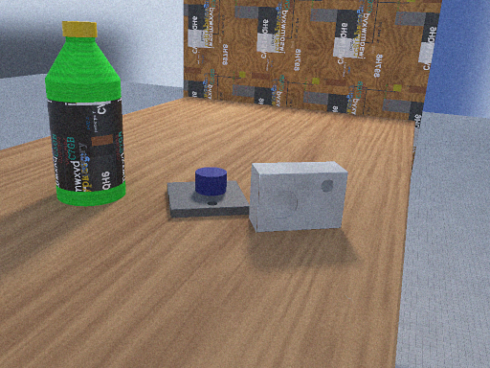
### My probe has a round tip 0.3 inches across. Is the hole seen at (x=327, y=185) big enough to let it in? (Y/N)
Y

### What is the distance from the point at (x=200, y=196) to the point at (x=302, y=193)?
4.3 inches

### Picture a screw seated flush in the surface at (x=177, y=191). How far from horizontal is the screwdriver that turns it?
90 degrees

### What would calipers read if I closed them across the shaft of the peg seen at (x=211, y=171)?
1.3 inches

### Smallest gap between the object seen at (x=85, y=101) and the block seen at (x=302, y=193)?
5.3 inches

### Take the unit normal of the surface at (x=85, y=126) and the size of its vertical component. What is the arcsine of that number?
0 degrees

